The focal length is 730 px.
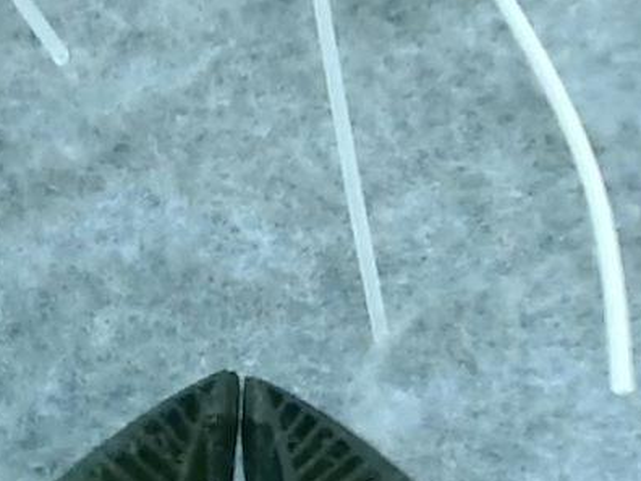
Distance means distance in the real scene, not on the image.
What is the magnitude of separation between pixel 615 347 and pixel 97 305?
97 mm

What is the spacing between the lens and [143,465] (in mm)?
98

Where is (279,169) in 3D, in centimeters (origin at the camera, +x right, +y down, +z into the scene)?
(-0.8, -1.4, 14.2)

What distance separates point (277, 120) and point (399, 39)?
2.9 cm

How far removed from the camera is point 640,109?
14.6cm

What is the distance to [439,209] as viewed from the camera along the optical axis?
142 mm

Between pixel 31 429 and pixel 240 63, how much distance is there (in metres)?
0.080

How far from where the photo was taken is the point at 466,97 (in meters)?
0.146

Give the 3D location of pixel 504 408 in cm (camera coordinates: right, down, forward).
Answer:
(3.4, 3.1, 13.6)

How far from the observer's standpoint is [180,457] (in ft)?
0.334

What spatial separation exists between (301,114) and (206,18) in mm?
28

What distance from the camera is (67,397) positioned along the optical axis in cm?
13.3

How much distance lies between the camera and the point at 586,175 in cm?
14.3

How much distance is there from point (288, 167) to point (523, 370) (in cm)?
5.9

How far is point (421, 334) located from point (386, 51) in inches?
2.23

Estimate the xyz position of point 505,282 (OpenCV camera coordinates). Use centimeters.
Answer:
(3.5, 0.8, 14.0)

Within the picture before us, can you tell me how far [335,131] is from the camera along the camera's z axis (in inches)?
5.66

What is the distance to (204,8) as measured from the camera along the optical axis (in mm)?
147
